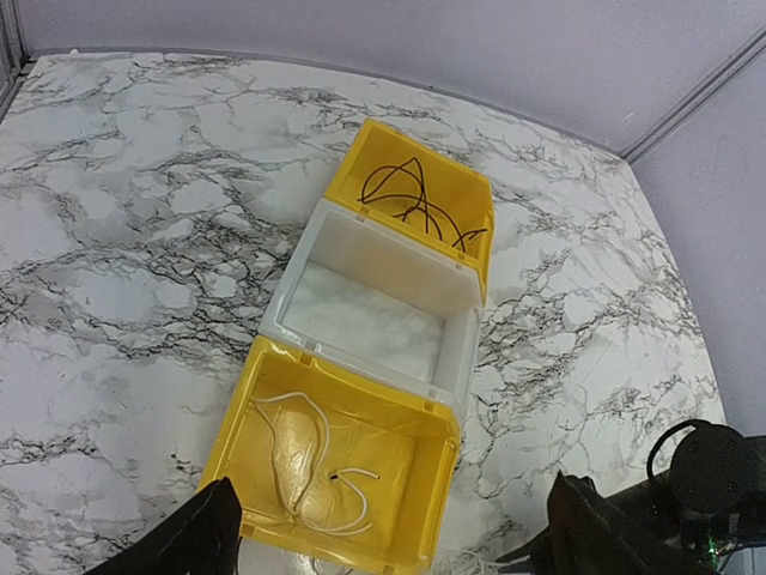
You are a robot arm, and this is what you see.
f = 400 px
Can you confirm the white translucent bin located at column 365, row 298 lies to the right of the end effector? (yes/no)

No

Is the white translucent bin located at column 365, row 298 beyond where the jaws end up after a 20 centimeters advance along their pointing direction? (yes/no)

Yes

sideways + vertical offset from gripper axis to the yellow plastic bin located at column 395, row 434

Right: 0.003 meters, then down: 0.154 meters

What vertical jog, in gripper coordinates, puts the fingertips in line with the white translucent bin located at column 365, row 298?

Down: 0.070 meters

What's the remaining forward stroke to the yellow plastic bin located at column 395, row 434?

0.185 meters

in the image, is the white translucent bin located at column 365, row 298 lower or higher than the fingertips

Higher

